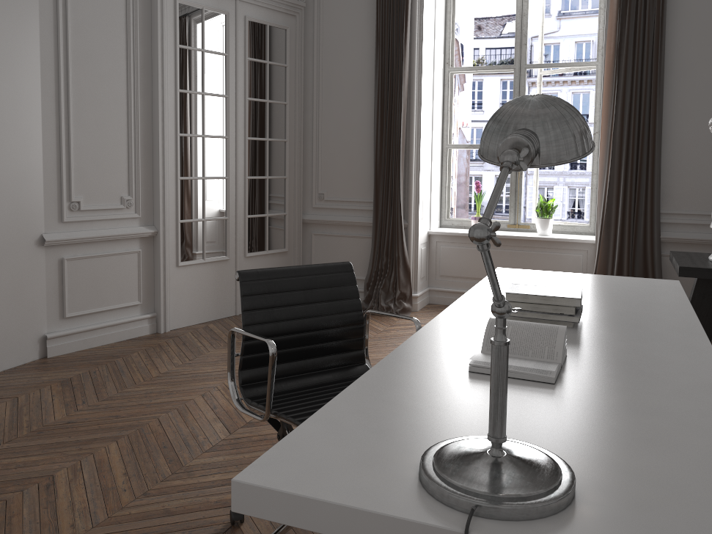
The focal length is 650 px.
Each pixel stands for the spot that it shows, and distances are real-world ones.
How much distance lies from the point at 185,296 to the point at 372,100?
2.36 m

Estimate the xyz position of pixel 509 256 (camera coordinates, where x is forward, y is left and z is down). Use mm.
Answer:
(5823, -1377, -98)

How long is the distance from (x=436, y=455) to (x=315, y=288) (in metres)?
1.28

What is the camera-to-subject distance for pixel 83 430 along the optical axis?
3213 millimetres

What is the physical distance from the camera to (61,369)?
13.5 ft

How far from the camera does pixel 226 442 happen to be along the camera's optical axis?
309 cm

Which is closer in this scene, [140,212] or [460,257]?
[140,212]

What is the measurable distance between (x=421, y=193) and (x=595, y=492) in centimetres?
472

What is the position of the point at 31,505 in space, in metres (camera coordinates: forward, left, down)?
(2.53, 1.22, 0.89)

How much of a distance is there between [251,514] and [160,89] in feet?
13.5

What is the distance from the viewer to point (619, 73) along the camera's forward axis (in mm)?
4863

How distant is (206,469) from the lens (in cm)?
283

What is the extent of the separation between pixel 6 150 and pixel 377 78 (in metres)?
3.00

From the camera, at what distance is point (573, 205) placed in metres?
8.58

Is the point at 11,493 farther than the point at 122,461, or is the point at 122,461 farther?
the point at 122,461

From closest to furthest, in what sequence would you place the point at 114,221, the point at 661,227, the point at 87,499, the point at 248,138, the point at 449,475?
the point at 449,475 → the point at 87,499 → the point at 114,221 → the point at 661,227 → the point at 248,138

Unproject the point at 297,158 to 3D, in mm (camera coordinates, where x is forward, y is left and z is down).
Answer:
(5930, 542, -1006)

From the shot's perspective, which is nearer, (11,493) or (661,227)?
(11,493)

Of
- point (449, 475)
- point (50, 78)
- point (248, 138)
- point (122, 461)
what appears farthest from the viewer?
point (248, 138)

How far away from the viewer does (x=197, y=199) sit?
16.8 ft

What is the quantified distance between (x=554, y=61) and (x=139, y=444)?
7.37m

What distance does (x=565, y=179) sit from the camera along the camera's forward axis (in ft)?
28.1

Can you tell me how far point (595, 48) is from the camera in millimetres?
8176
